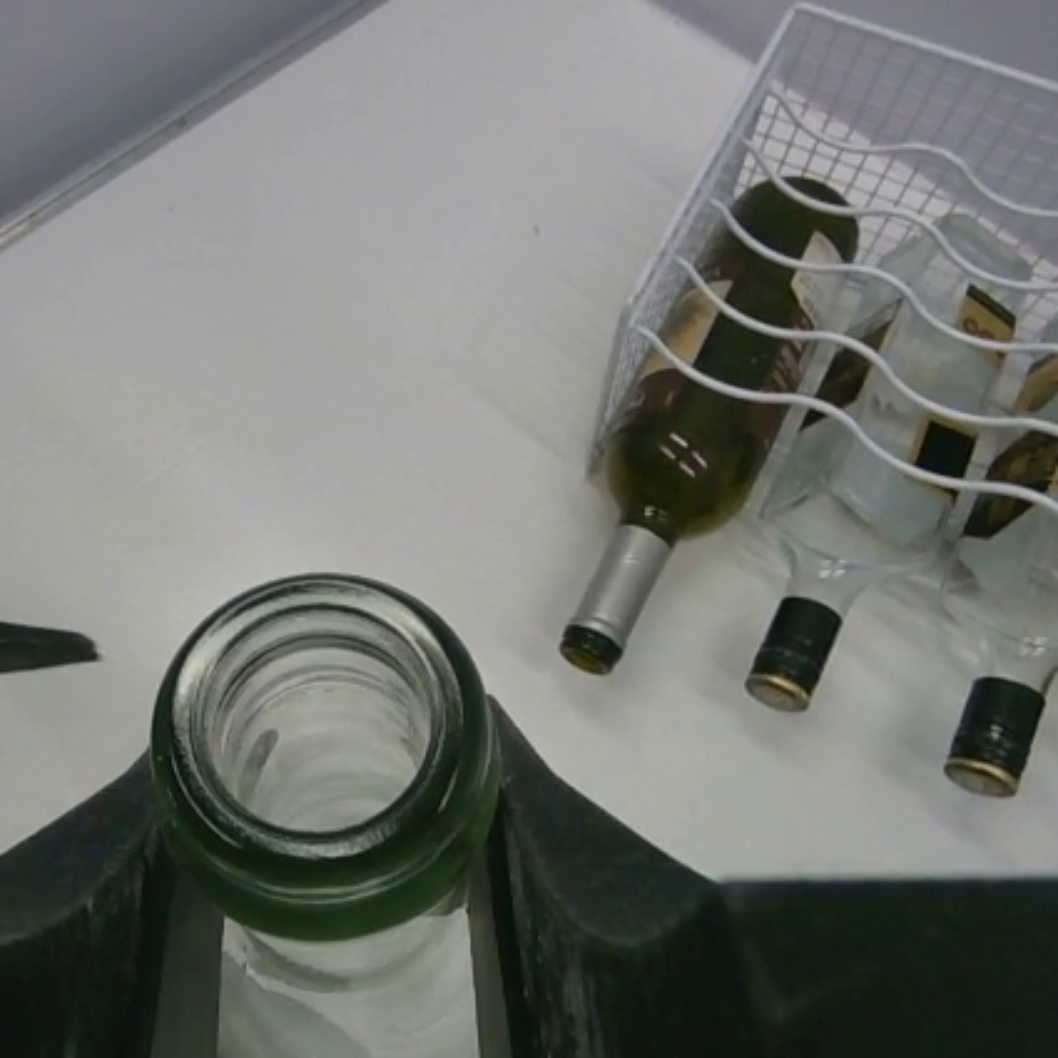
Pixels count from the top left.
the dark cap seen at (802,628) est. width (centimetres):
2.7
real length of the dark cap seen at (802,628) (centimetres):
5.1
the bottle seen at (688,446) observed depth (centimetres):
46.2
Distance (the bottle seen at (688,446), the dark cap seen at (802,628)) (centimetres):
9.9
